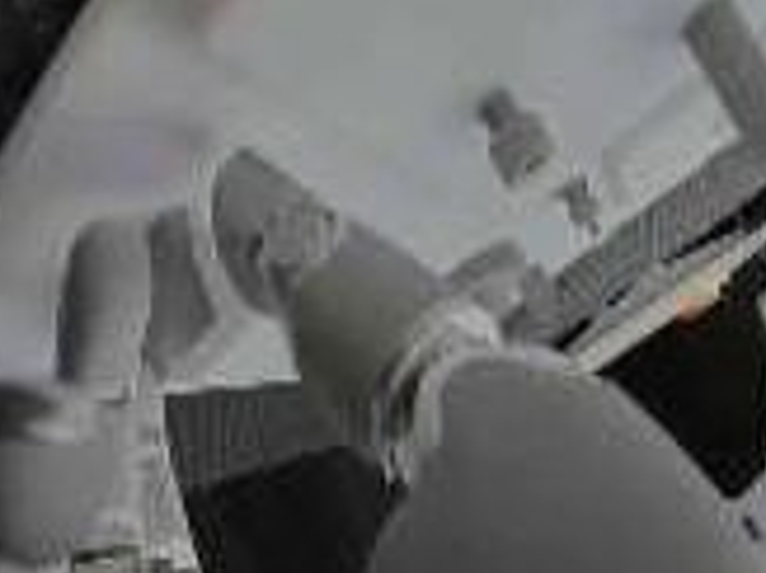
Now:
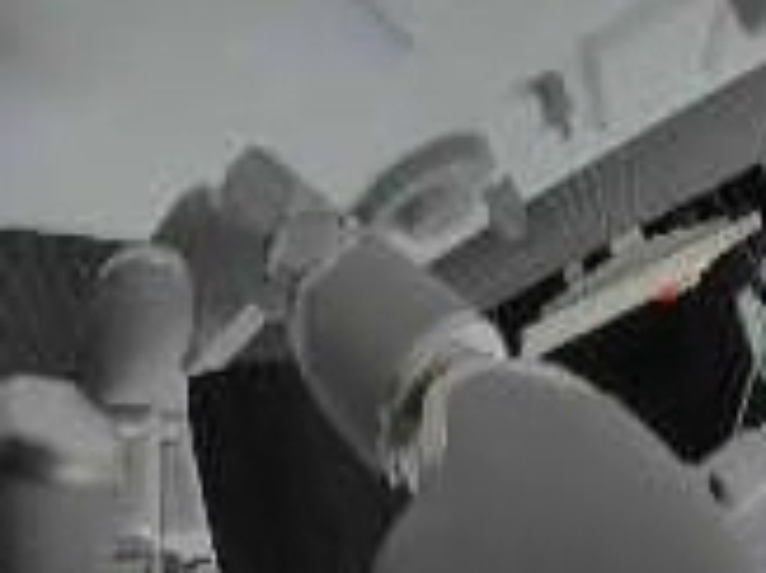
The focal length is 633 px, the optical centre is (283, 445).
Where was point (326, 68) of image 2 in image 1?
[383, 227]
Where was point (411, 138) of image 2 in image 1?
[453, 258]
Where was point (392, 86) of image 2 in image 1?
[438, 226]
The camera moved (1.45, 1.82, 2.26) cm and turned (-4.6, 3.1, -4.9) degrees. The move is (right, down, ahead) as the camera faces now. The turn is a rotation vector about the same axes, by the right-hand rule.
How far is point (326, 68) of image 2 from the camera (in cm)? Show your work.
Match in image 1: (383, 227)
Lens distortion: too large to triangulate
Depth ≈ 17.0 cm
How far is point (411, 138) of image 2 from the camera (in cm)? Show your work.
Match in image 1: (453, 258)
Lens distortion: too large to triangulate
Depth ≈ 23.7 cm
